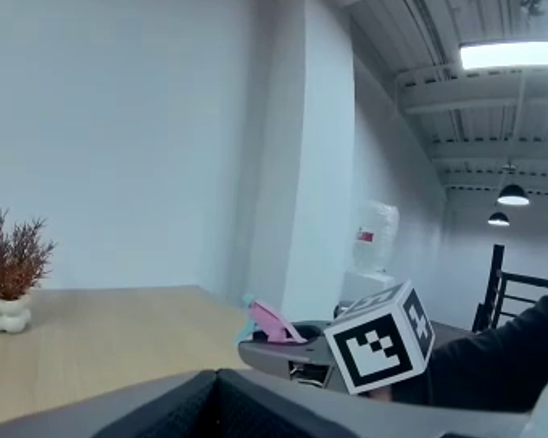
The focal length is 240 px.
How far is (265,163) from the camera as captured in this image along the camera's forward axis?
4.639 feet

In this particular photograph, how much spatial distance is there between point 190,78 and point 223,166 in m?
0.459

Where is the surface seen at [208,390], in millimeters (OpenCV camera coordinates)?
(-24, 71, 83)

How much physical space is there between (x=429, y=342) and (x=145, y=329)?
63.7 cm

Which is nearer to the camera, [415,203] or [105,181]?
[105,181]

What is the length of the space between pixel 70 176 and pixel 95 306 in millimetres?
487

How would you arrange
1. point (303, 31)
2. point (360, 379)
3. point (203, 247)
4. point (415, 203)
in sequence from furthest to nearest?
point (415, 203)
point (303, 31)
point (203, 247)
point (360, 379)

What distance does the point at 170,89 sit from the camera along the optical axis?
96.7 centimetres

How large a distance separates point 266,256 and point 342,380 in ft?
3.750

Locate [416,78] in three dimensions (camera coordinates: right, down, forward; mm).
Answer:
(1810, -1751, 2759)

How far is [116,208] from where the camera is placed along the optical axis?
2.695 ft

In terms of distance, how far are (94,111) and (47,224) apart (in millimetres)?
463

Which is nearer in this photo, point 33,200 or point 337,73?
point 33,200

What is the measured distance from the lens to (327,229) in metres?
1.454

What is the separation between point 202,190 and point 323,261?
31.63 inches

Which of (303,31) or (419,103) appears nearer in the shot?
(303,31)

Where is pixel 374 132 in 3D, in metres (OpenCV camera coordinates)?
(1.058, -0.898, 2.504)

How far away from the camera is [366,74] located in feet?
7.755

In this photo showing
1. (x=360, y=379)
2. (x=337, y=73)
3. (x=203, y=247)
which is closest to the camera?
(x=360, y=379)

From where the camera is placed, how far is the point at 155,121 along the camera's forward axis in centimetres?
92.7

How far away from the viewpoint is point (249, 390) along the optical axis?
3.07 inches

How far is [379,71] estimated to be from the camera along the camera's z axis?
8.368 feet

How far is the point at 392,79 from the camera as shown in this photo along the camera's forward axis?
282.4cm
